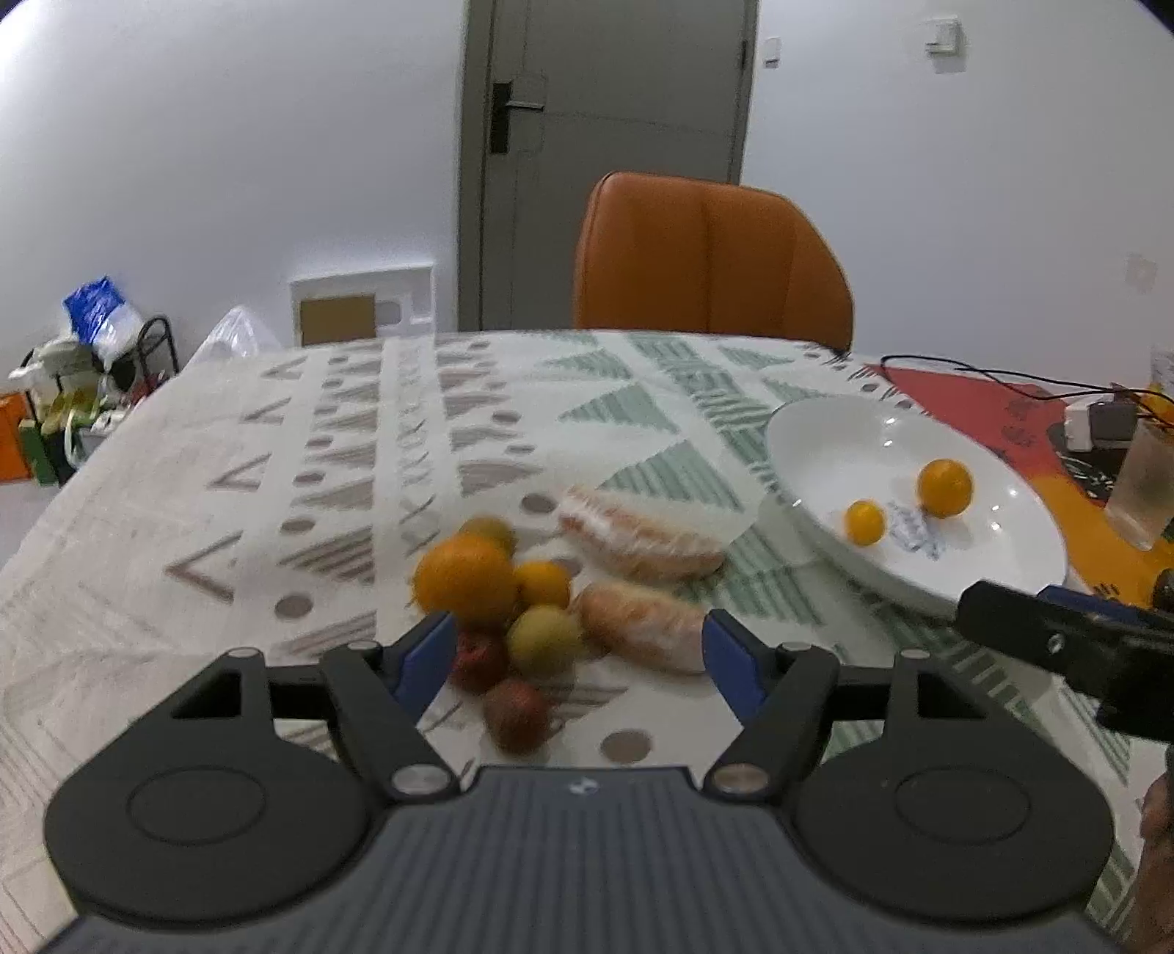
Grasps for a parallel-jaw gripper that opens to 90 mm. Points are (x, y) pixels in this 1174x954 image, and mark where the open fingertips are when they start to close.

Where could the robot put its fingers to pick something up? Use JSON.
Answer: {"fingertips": [[452, 721], [580, 717]]}

